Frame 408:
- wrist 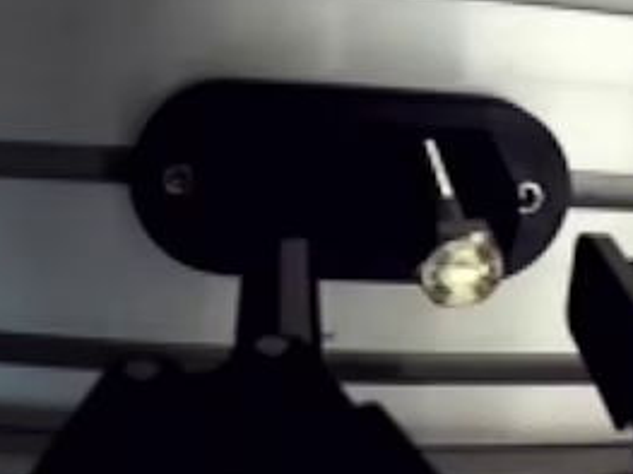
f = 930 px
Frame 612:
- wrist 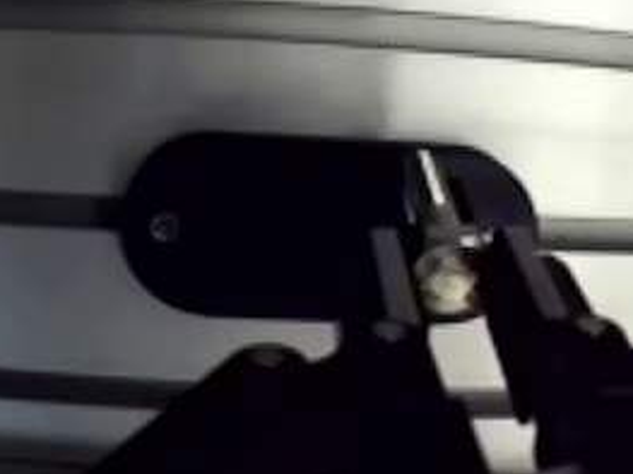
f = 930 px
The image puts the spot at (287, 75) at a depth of 22 cm.
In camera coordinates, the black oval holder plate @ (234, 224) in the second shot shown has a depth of 22 cm.
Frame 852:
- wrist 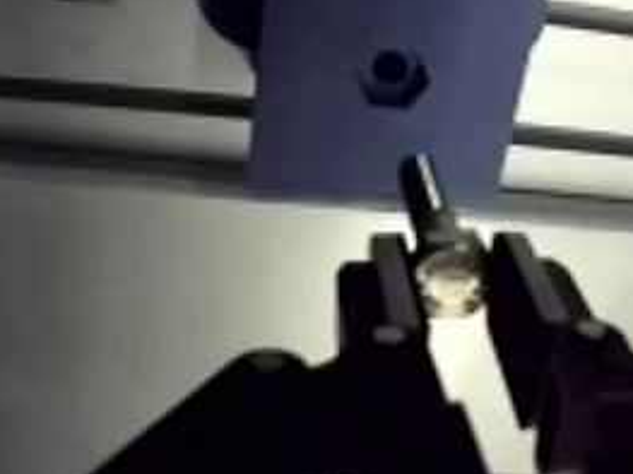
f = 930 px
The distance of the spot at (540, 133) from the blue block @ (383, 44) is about 12 cm.
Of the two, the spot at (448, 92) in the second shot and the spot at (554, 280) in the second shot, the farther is the spot at (448, 92) in the second shot.
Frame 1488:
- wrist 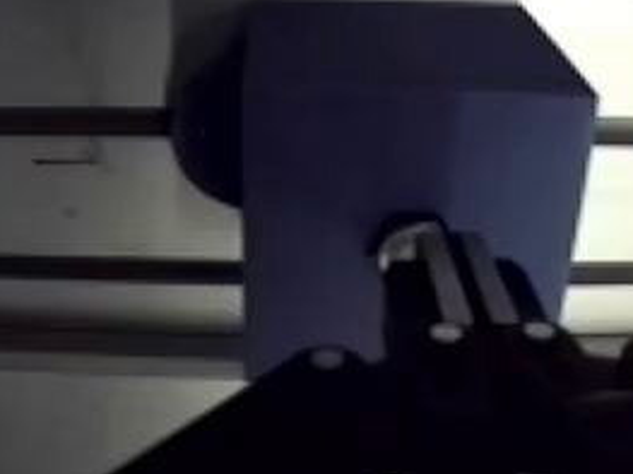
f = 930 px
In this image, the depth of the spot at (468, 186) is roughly 20 cm.
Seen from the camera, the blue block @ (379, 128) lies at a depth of 19 cm.
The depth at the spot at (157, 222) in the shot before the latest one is 35 cm.
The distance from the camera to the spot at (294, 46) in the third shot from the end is 22 cm.
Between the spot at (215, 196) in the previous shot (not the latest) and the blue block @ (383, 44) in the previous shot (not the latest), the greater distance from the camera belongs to the spot at (215, 196) in the previous shot (not the latest).
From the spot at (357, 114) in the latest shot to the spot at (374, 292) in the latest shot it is 4 cm.
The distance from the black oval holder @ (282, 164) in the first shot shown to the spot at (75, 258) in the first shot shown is 6 cm.
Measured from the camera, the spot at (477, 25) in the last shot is 23 cm away.
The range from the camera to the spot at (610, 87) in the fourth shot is 26 cm.
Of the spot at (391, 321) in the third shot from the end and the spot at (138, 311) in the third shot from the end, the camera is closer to the spot at (391, 321) in the third shot from the end.
